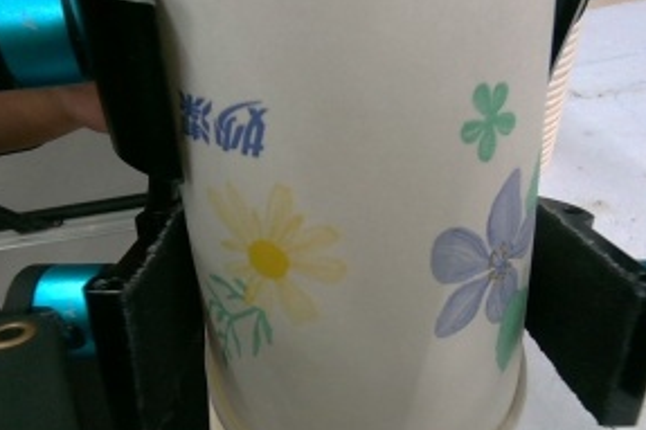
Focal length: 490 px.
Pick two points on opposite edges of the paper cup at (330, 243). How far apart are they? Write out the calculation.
Real size: about 5.8 cm
Endpoints: (192, 243), (532, 243)
Size in pixels = 532 - 192 = 340 px
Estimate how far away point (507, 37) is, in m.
0.062
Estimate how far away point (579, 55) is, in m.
0.442
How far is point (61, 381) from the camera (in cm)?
6.1
